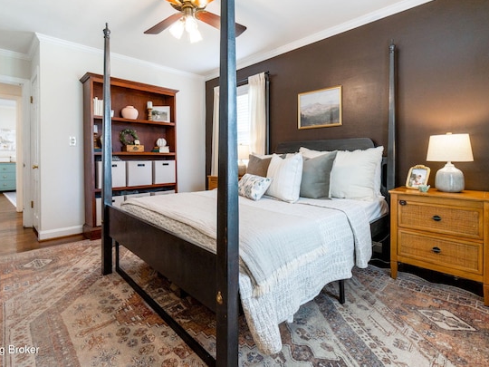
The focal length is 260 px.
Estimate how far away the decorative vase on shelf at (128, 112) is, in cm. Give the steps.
Edge pixels: (120, 112), (138, 112)
True span ≈ 25.8 cm
Span in pixels = 138 - 120 = 18 px
Depth = focal length * true span / span in pixels = 260 * 25.8 / 18 = 372.7 cm
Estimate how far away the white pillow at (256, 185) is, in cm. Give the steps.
Edge pixels: (238, 181), (268, 188)
True span ≈ 28.1 cm
Span in pixels = sqrt((268 - 238)^2 + (188 - 181)^2) = 31 px
Depth = focal length * true span / span in pixels = 260 * 28.1 / 31 = 235.7 cm
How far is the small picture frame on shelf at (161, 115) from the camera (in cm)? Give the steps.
Edge pixels: (151, 114), (170, 114)
True span ≈ 30.5 cm
Span in pixels = 170 - 151 = 19 px
Depth = focal length * true span / span in pixels = 260 * 30.5 / 19 = 417.4 cm
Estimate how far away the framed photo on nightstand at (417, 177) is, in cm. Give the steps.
Edge pixels: (417, 164), (417, 189)
True span ≈ 22.1 cm
Span in pixels = 189 - 164 = 25 px
Depth = focal length * true span / span in pixels = 260 * 22.1 / 25 = 229.8 cm
